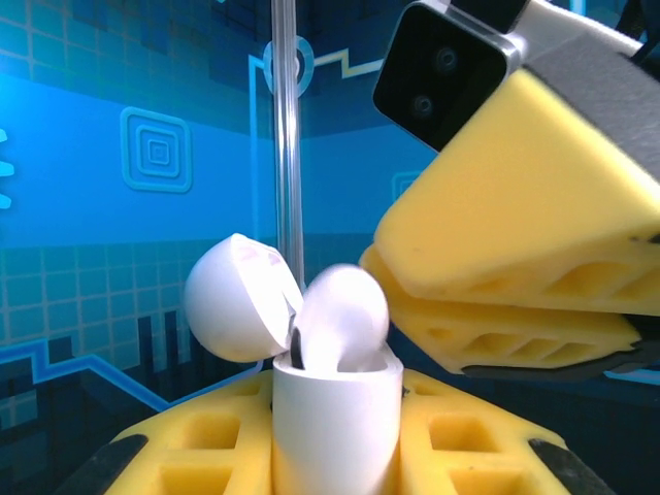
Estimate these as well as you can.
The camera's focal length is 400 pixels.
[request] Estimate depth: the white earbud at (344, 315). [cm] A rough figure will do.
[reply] 6cm.
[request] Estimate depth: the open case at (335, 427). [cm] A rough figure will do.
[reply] 5cm.
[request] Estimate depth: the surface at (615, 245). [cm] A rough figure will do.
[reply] 5cm.
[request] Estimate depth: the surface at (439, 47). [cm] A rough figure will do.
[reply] 13cm.
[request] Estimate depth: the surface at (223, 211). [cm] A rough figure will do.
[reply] 70cm.
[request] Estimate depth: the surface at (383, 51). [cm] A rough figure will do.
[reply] 70cm.
